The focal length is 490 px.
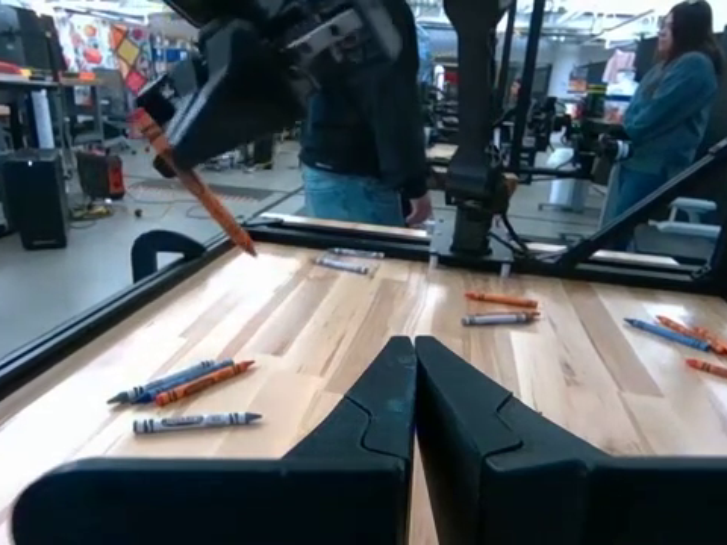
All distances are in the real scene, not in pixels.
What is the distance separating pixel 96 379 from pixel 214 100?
0.289 m

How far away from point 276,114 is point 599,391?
37.5 centimetres

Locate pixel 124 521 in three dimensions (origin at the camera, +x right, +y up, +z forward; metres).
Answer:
(-0.017, -0.018, 0.034)

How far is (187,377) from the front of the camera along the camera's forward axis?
421 mm

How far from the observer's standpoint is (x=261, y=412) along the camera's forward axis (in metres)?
0.392

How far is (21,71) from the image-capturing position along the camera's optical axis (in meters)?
4.007

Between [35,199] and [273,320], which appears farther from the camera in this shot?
[35,199]

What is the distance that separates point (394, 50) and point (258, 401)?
28.8cm

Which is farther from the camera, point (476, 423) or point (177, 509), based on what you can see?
point (476, 423)

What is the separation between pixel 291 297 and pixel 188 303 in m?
0.121

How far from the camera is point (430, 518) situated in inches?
11.89

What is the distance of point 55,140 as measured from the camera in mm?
4436

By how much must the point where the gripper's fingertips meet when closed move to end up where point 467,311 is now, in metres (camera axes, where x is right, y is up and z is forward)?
(0.116, -0.028, 0.494)

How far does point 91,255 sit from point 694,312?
350.4 centimetres

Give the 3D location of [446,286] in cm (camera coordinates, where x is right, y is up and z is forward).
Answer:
(11.4, -2.0, 67.7)

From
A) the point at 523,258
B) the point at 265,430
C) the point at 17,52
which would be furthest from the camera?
the point at 17,52

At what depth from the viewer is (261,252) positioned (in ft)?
2.527

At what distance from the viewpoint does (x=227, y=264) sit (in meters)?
0.708

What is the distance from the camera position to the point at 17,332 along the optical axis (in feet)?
7.486

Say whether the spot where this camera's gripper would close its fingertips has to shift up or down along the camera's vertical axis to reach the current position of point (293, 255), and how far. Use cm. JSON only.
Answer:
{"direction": "up", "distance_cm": 4.7}

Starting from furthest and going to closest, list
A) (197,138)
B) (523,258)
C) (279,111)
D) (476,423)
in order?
1. (523,258)
2. (279,111)
3. (197,138)
4. (476,423)

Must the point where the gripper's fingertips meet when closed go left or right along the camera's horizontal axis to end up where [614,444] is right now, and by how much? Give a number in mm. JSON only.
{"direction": "right", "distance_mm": 185}

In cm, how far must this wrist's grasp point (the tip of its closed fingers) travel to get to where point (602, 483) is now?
7.2

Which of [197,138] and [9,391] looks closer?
[197,138]

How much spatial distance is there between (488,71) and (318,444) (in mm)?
625

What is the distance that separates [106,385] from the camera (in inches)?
16.22

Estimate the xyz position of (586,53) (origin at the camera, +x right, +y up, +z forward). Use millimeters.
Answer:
(1702, 1668, 3697)
